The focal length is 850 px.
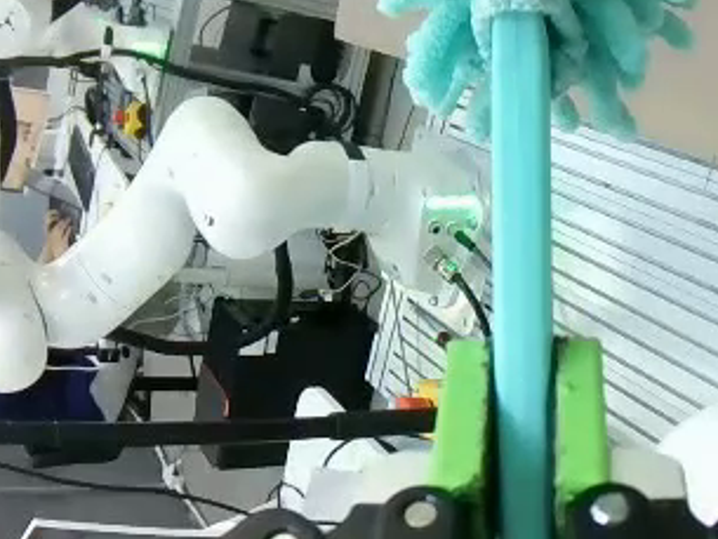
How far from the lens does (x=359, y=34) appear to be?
1.146 m

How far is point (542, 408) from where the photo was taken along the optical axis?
0.129 meters

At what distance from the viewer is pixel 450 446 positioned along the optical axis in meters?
0.121

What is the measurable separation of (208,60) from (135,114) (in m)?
0.270

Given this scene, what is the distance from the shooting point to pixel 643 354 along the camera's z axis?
884mm

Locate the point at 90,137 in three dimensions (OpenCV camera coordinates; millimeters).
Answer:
(-917, -421, 2783)

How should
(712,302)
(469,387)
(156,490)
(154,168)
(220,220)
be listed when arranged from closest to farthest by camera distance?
(469,387)
(712,302)
(220,220)
(154,168)
(156,490)

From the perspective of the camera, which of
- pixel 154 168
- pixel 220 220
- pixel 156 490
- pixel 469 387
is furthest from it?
pixel 156 490

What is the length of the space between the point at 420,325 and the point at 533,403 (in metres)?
1.099

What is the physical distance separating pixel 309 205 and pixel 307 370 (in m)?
1.572

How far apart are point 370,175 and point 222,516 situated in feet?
10.160

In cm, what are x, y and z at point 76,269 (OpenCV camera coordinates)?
(-33.4, 0.6, 97.4)

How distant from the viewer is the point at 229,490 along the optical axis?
3660 mm

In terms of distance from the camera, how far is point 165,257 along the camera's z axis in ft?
3.268

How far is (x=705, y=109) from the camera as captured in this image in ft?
2.153

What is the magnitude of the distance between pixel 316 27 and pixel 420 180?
1649 millimetres

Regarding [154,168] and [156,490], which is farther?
[156,490]

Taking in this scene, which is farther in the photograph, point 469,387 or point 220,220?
point 220,220

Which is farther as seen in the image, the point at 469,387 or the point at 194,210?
the point at 194,210

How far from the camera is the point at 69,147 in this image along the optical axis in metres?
3.046

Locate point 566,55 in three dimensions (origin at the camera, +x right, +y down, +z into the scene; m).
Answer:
(0.035, -0.036, 0.139)

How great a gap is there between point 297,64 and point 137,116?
53.7 centimetres

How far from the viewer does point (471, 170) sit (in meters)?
1.118
